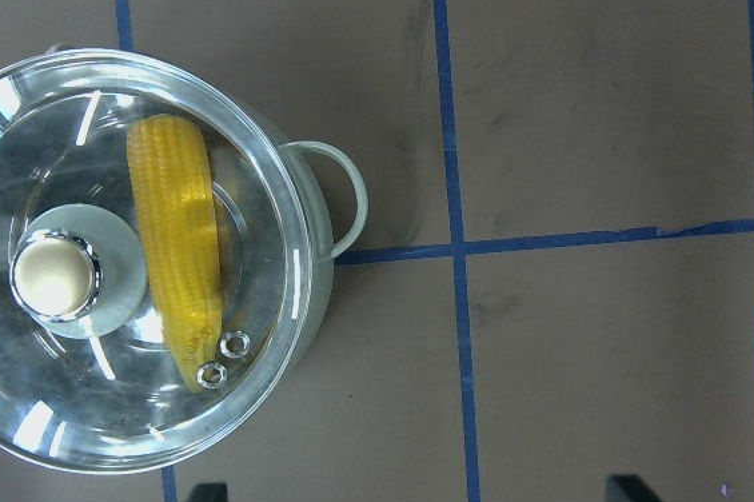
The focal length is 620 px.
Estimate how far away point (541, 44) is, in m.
0.467
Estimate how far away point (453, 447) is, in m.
0.491
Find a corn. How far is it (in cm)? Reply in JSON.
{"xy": [178, 243], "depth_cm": 38.9}
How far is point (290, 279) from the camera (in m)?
0.359
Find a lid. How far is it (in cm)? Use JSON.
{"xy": [30, 398], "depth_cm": 37.6}
